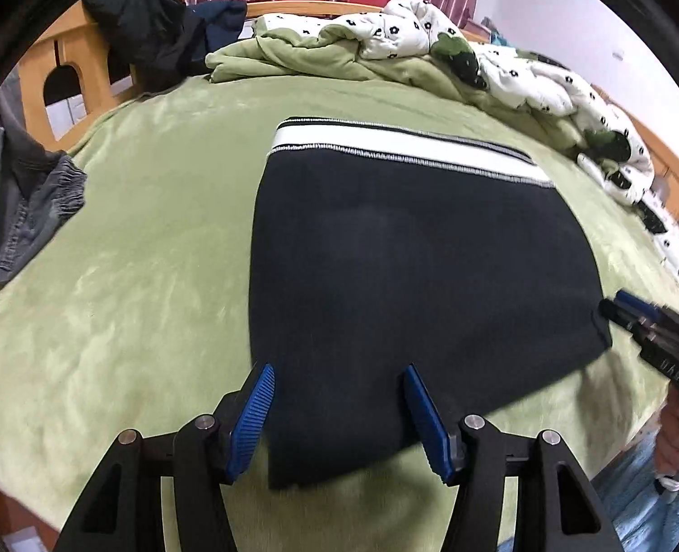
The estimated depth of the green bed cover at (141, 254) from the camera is 0.19 m.
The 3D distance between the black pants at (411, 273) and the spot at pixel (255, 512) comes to 0.16 m.
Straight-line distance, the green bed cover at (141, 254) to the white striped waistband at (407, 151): 0.25 m.
